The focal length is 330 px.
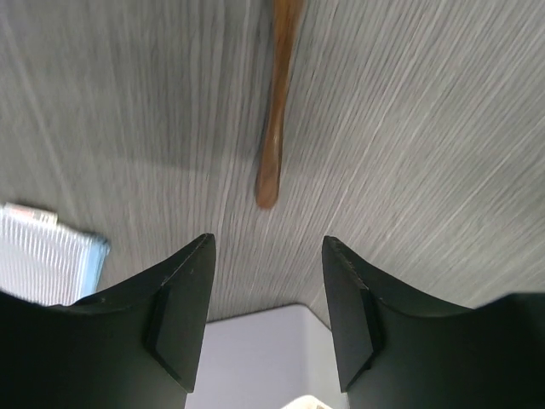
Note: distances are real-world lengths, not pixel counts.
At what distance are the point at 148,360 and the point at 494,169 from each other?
0.178 meters

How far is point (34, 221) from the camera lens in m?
0.209

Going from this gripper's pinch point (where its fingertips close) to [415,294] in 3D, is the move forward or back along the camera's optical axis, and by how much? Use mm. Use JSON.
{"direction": "back", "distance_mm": 65}

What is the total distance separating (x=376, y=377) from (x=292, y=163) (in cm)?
11.5

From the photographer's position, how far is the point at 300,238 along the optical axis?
0.706ft

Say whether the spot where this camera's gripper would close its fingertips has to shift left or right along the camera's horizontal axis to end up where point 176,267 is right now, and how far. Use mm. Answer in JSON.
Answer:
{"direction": "left", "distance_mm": 28}

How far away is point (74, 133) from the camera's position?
0.534ft

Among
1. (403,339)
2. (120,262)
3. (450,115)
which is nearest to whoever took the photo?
(403,339)

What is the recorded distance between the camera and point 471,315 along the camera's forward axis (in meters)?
0.042

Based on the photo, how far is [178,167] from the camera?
0.578 ft

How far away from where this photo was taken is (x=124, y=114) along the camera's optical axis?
0.154 meters

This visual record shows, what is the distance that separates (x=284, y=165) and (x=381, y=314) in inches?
4.43

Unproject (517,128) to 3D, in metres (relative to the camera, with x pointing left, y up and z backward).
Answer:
(-0.112, 0.035, -0.152)

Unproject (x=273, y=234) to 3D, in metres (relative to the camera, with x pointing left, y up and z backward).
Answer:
(0.000, -0.019, -0.213)

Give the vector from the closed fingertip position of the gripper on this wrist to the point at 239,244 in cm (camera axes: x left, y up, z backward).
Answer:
(2.0, -0.9, -7.3)

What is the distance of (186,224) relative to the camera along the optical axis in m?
0.210

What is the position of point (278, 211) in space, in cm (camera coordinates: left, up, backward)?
(-0.3, -0.4, -19.8)

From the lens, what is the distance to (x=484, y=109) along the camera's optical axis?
0.478ft

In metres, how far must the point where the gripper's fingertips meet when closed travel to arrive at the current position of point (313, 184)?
0.050

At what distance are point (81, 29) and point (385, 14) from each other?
11.5 cm

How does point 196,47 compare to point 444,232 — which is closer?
point 196,47

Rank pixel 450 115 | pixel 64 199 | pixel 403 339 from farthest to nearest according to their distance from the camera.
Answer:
pixel 64 199 → pixel 450 115 → pixel 403 339

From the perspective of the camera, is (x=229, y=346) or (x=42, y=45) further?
(x=229, y=346)

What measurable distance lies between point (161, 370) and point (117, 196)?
5.40 inches

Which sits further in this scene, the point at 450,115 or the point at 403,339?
the point at 450,115

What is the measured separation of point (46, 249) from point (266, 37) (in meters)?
0.210

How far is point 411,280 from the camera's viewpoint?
24.6 cm
